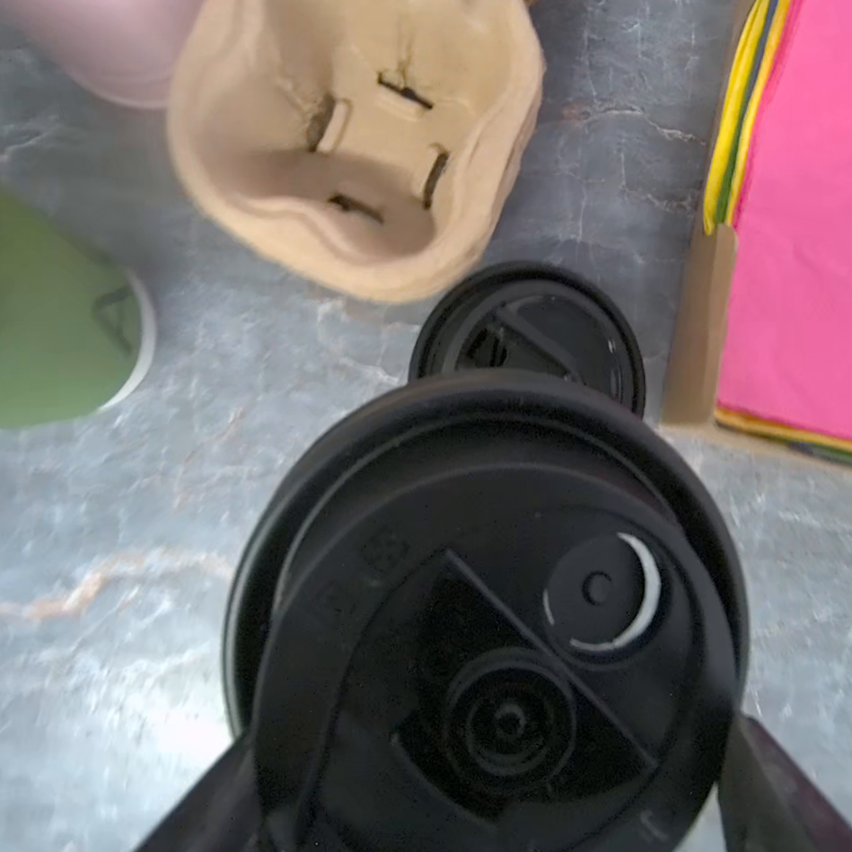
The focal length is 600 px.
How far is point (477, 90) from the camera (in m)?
0.212
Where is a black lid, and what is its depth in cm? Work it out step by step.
Position in the image: (522, 314)
Endpoints: (430, 314), (638, 345)
Size in pixels = √((638 - 430)² + (345 - 314)²) = 210 px
Real size ≈ 7.6 cm
Depth = focal length · real size / size in pixels = 600 · 7.6 / 210 = 21.7 cm
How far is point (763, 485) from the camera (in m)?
0.245
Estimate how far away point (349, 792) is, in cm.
8.7
